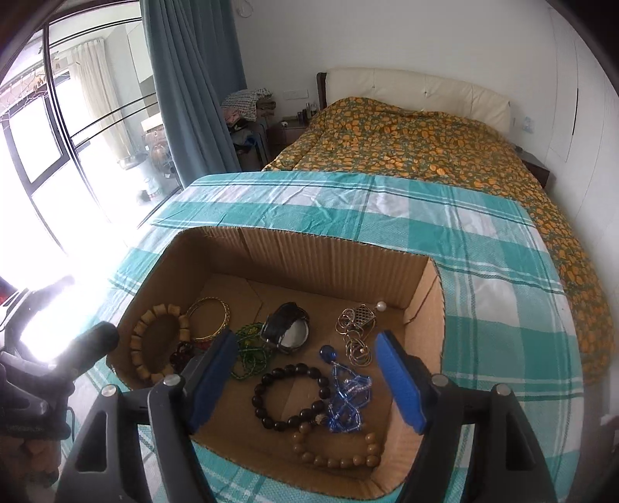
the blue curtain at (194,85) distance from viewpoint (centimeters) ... 115.9
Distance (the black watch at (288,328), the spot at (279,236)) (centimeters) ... 9.1
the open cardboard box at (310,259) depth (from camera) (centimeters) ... 24.4
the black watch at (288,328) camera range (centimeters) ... 22.3
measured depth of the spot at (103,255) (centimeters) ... 136.3
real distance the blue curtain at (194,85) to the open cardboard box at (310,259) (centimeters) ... 174.1
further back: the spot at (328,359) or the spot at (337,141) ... spot at (337,141)
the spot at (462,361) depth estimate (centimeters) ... 20.3
